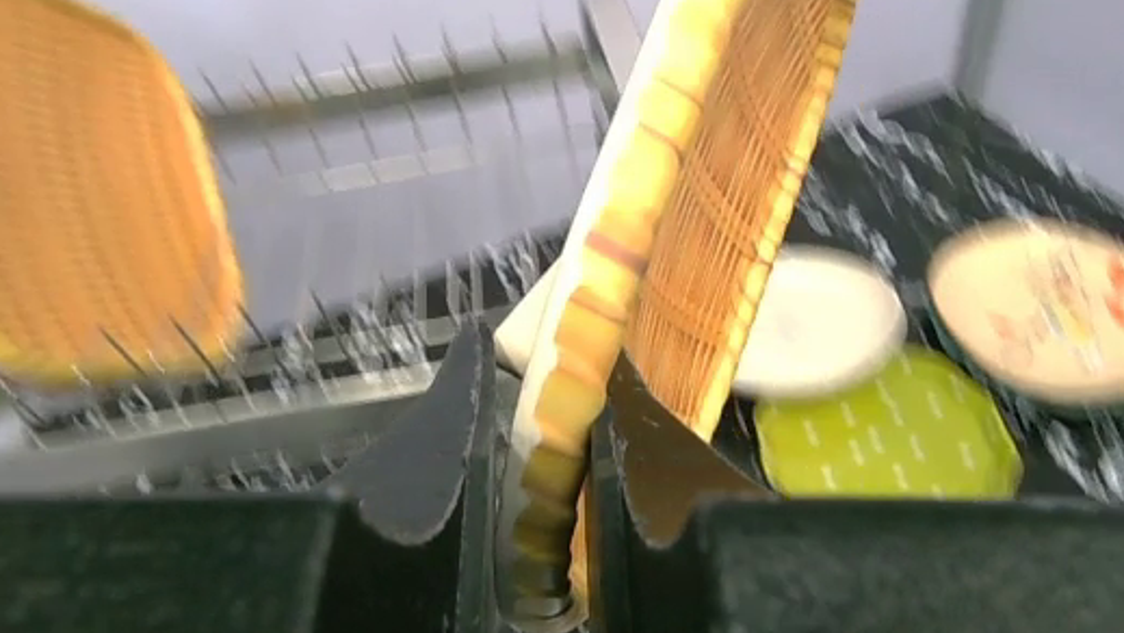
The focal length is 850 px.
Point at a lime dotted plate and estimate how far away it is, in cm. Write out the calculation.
Pixel: (919, 430)
Endpoints: (756, 422), (1003, 422)
Span in the image = 1003 − 756 = 247 px
Actual span ≈ 19.3 cm
Distance = focal length × actual span ÷ span in the image = 850 × 19.3 ÷ 247 = 66.4 cm
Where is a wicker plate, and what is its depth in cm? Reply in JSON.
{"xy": [29, 120], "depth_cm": 38.3}
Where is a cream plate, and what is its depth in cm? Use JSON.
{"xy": [1044, 300], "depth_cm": 75.5}
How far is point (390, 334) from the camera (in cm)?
85.1
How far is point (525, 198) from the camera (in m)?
0.910
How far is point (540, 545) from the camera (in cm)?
10.6
